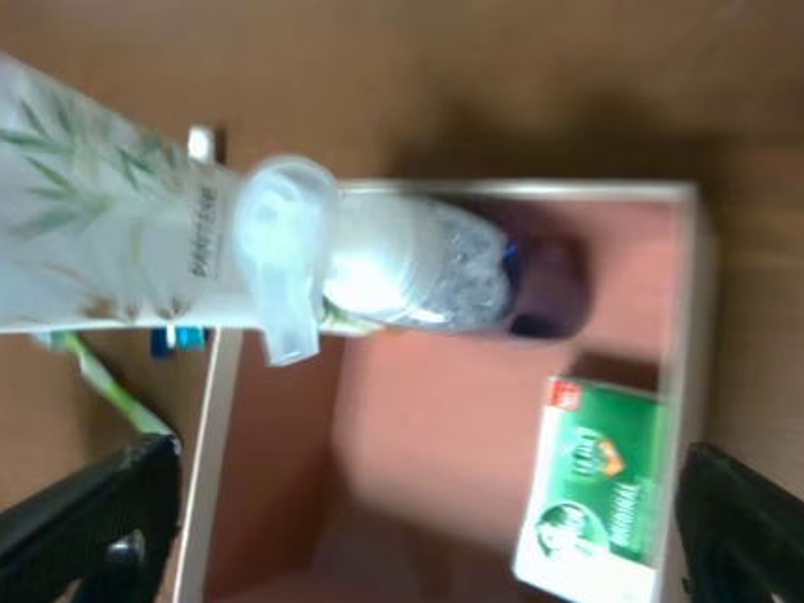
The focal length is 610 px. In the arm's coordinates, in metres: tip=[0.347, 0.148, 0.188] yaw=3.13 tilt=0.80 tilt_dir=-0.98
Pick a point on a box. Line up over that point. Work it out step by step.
Box: pixel (587, 534)
Spot straight below the gripper: (638, 433)
Error right in the picture ~ -0.021 m
Error up in the picture ~ -0.038 m
Picture right, in the arm's axes = (cos(yaw), sin(yaw)) = (cos(3.13), sin(3.13)) = (-1.000, 0.012)
Picture up, in the arm's axes = (-sin(yaw), cos(yaw)) = (-0.012, -1.000)
Move = error right * picture right + error up * picture up = -0.021 * (-1.000, 0.012) + (-0.038) * (-0.012, -1.000) = (0.021, 0.038) m
Goal = tip + move = (0.347, 0.148) + (0.021, 0.038) = (0.368, 0.186) m
Length of the move = sqrt(0.021**2 + 0.038**2) = 0.043 m
Already lined up (within 0.02 m)? 0.043 >= 0.02, so no
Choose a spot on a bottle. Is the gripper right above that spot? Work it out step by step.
Bottle: pixel (430, 268)
Spot straight below the gripper: (638, 433)
Error right in the picture ~ -0.042 m
Error up in the picture ~ 0.054 m
Picture right, in the arm's axes = (cos(yaw), sin(yaw)) = (cos(3.13), sin(3.13)) = (-1.000, 0.012)
Picture up, in the arm's axes = (-sin(yaw), cos(yaw)) = (-0.012, -1.000)
Move = error right * picture right + error up * picture up = -0.042 * (-1.000, 0.012) + 0.054 * (-0.012, -1.000) = (0.041, -0.055) m
Goal = tip + move = (0.347, 0.148) + (0.041, -0.055) = (0.388, 0.093) m
Length of the move = sqrt(0.041**2 + (-0.055)**2) = 0.069 m
Lined up (within 0.02 m)? 0.069 >= 0.02, so no
